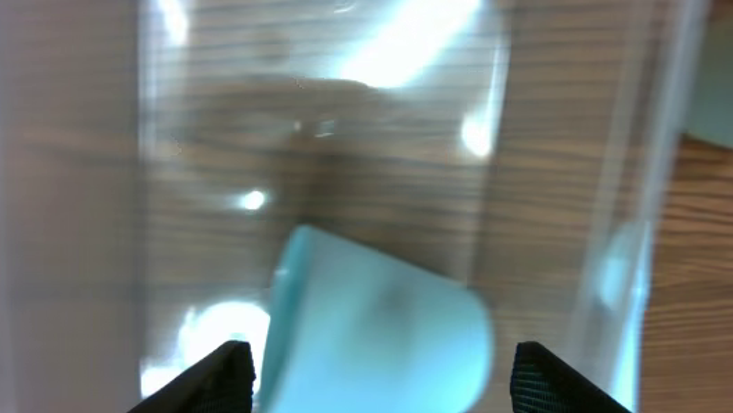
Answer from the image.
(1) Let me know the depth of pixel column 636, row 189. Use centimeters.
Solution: about 22.8 centimeters
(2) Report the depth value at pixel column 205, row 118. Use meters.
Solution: about 0.203 meters
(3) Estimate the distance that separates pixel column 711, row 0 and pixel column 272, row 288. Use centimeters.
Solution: about 25.4 centimeters
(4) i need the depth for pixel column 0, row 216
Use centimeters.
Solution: about 20.5 centimeters
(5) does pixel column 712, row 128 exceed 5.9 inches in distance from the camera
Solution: yes
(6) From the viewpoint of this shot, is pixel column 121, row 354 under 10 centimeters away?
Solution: no
